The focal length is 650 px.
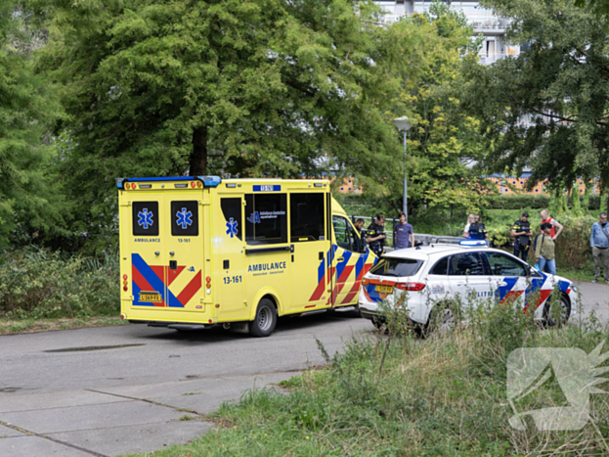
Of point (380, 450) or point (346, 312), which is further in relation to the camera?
point (346, 312)

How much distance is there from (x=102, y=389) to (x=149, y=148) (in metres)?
8.60

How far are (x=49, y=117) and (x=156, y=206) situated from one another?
13.3ft

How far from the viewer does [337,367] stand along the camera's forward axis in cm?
651

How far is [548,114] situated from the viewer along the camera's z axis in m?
24.0

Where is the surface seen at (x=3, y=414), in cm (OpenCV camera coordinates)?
(-297, 183, 653)

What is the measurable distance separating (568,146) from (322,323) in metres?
12.8

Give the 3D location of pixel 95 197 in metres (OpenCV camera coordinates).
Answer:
(-5.13, -0.77, 16.19)

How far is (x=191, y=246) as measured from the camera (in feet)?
34.9

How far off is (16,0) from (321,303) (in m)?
8.33

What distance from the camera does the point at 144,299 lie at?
36.3 ft

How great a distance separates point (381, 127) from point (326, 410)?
1348cm

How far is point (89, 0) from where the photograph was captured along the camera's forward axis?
12.2 m

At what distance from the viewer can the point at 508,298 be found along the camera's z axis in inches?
300

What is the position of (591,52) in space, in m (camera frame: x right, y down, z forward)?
(9.04, -5.53, 20.42)

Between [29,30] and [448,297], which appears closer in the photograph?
[448,297]

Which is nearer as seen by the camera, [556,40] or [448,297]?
[448,297]

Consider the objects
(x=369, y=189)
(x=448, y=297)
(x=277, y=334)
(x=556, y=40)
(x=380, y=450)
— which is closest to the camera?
(x=380, y=450)

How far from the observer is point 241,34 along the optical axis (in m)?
15.8

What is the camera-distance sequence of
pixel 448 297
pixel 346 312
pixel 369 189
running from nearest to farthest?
pixel 448 297 → pixel 346 312 → pixel 369 189

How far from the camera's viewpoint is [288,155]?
1676 centimetres

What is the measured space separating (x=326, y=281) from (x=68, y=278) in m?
5.17

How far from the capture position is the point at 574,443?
485cm
